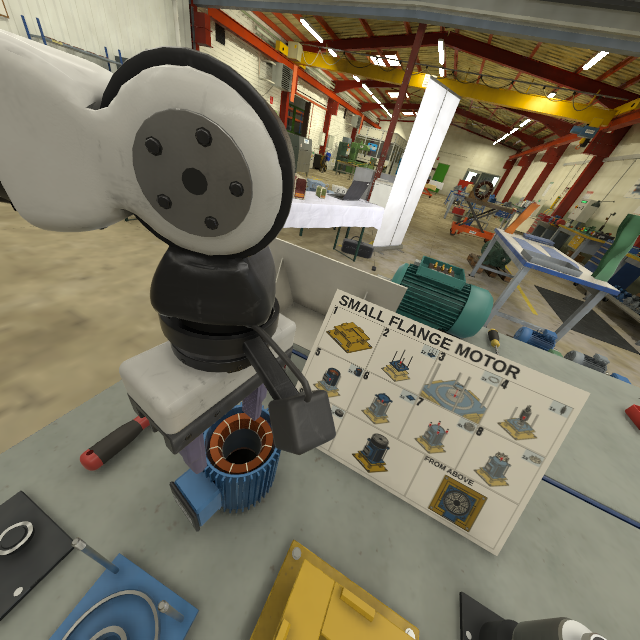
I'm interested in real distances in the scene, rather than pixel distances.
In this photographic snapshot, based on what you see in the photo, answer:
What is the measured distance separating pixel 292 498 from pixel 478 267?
474.5cm

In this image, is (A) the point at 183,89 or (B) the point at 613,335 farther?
(B) the point at 613,335

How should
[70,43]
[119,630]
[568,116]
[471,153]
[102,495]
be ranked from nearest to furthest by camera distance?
[119,630] → [102,495] → [70,43] → [568,116] → [471,153]

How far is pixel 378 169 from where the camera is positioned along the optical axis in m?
6.31

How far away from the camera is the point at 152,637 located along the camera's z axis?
0.874 feet

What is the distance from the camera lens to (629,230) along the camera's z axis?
203.6cm

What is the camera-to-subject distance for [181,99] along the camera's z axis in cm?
7.1

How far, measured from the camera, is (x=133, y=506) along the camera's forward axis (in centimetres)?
35.6

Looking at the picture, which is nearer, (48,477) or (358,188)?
(48,477)

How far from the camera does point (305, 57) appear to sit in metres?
8.80

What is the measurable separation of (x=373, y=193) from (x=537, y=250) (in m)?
4.13

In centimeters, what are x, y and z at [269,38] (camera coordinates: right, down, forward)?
(-170.6, -951.0, 819.7)

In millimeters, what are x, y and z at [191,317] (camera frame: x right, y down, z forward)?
(-64, -1, 120)

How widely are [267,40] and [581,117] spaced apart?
399.58 inches

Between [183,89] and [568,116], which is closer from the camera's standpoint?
[183,89]

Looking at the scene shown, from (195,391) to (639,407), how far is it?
1255 mm

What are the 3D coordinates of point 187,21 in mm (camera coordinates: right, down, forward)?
(-3316, -7471, 6072)

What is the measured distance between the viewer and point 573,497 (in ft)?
1.67

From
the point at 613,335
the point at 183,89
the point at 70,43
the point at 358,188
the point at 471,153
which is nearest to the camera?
the point at 183,89

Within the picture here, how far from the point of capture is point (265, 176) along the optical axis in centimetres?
8.5

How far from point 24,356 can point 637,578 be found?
2.39m

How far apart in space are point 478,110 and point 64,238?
66.093 feet

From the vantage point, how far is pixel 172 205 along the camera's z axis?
0.281 ft
